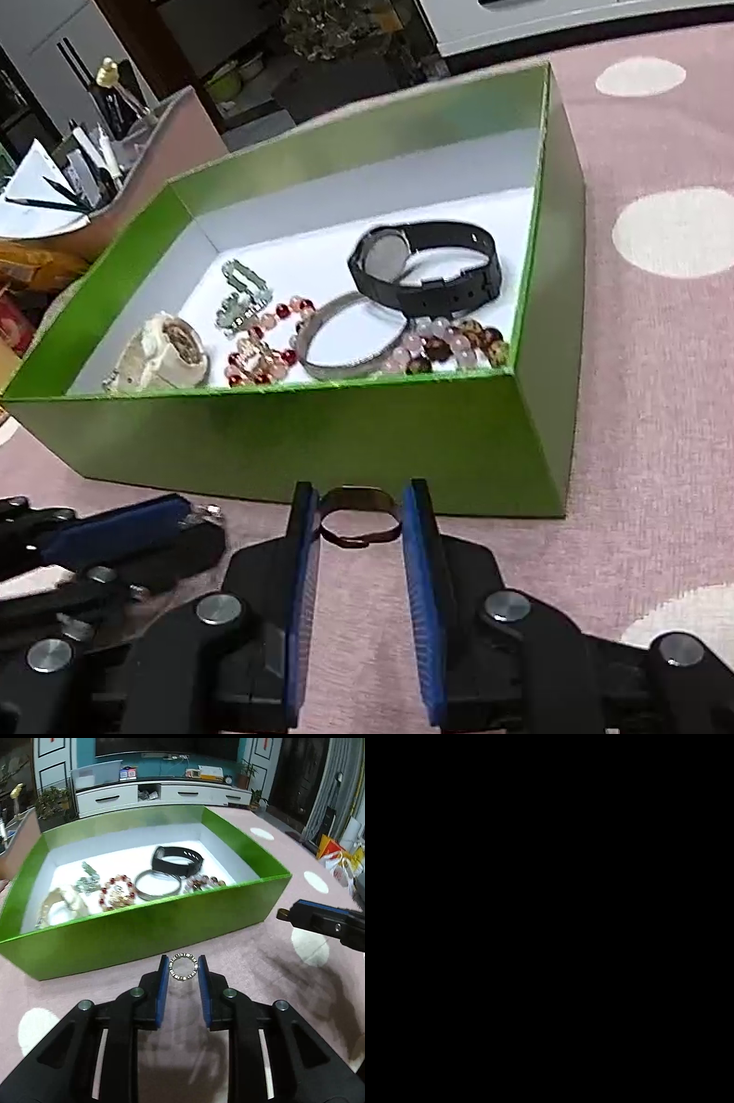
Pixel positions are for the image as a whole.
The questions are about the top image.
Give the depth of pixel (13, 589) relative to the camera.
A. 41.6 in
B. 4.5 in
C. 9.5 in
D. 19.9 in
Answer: C
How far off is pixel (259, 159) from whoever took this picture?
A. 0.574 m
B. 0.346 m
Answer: B
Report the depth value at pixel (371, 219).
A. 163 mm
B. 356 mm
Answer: B
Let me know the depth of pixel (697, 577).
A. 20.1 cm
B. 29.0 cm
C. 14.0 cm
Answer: C
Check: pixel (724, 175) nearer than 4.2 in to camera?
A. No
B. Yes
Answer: A
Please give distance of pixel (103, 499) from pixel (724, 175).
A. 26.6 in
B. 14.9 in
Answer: B
